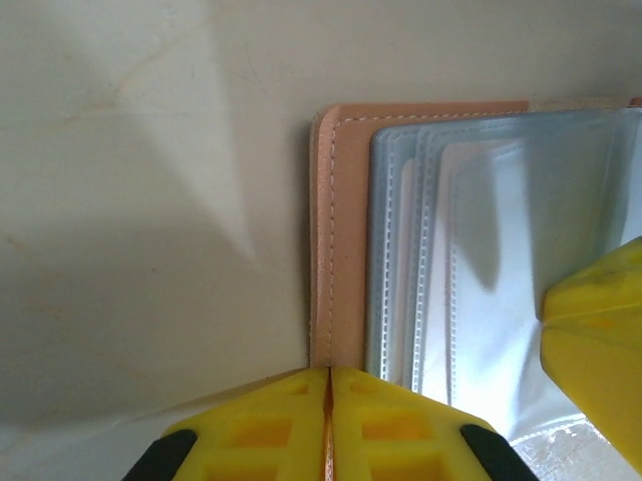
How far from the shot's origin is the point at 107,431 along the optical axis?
0.249 ft

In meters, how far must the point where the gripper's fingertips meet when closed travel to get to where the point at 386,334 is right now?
0.02

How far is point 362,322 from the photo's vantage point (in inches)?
3.55

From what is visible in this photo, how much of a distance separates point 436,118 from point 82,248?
0.07 meters

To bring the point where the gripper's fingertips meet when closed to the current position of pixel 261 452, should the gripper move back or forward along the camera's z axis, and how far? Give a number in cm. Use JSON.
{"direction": "back", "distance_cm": 3.5}

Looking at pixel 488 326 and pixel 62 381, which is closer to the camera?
pixel 62 381

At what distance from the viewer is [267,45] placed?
0.228ft

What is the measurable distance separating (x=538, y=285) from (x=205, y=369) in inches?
3.64

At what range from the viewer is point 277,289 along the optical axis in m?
0.08

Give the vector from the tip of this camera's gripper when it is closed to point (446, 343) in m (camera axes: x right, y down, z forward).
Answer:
(0.030, -0.009, 0.007)

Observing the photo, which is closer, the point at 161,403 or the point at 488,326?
the point at 161,403

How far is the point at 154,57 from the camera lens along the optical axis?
62 mm

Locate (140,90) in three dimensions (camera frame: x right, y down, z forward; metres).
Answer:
(-0.029, -0.024, 0.063)

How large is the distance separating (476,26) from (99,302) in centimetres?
9.7

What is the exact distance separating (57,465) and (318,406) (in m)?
0.05

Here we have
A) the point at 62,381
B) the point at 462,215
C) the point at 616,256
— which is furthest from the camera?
the point at 616,256

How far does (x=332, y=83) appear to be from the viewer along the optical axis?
0.08m

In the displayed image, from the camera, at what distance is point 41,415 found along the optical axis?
6.9 centimetres

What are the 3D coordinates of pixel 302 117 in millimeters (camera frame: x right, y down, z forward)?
(-4, -24, 76)

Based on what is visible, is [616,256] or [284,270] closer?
[284,270]

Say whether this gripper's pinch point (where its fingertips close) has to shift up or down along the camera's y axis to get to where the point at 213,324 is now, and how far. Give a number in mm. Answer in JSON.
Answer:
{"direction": "up", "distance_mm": 18}

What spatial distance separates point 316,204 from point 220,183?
0.063 feet

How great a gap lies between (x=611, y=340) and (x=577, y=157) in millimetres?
50

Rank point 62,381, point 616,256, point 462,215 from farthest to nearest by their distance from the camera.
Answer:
point 616,256
point 462,215
point 62,381

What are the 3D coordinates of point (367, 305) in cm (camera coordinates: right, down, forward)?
(1.0, 1.5, 8.9)

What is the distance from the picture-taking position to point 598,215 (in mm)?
117

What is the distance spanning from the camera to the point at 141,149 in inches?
2.56
